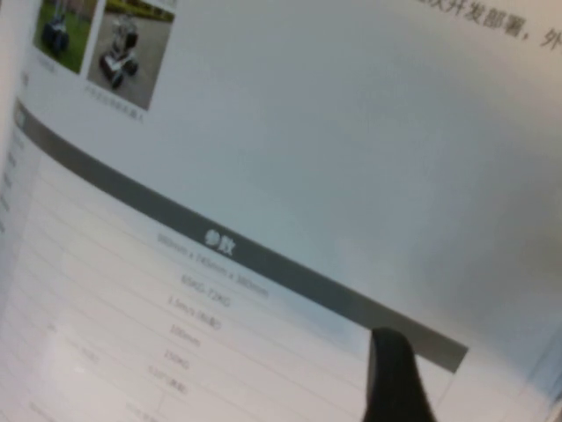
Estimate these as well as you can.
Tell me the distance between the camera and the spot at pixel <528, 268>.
Approx. 0.125 m.
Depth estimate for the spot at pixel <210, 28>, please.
Approx. 0.146 m.
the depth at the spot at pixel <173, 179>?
Approx. 0.155 m.
